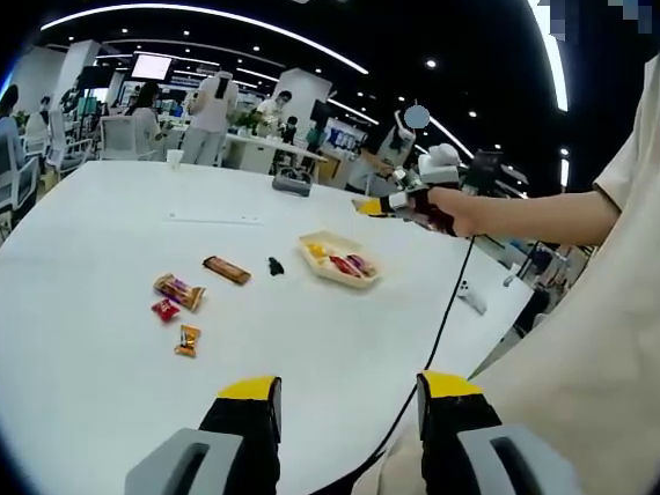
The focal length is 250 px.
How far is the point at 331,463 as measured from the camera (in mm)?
180

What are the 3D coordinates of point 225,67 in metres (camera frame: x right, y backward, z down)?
(-2.652, -4.472, -4.477)

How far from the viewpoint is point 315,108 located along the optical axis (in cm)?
355.4

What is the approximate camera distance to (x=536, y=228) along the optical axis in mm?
248

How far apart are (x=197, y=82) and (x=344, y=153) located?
4266 mm

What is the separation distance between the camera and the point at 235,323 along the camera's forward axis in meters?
0.32

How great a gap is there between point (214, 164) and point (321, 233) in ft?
7.82

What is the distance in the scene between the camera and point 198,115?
184.2 cm

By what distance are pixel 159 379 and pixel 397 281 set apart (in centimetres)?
56.4

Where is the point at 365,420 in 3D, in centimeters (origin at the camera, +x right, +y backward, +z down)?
(4.0, -24.1, 20.7)

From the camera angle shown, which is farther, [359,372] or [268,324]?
[268,324]

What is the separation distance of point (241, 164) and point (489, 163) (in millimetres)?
2591

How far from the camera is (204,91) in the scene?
1.74 metres

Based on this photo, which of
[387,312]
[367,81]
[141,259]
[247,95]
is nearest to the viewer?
[141,259]

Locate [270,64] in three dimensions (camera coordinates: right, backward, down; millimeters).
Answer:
(-1539, -4714, -4546)

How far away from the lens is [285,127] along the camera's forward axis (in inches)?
150.95

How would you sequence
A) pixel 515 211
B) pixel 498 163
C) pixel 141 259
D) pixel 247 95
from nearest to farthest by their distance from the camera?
pixel 515 211 < pixel 141 259 < pixel 498 163 < pixel 247 95

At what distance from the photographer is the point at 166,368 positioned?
0.21m

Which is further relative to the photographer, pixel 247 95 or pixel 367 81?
pixel 247 95

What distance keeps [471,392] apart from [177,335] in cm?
31.4

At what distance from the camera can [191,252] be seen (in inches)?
16.41

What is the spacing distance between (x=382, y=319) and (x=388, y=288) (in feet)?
0.43

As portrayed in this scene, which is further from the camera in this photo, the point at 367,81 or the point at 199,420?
the point at 367,81
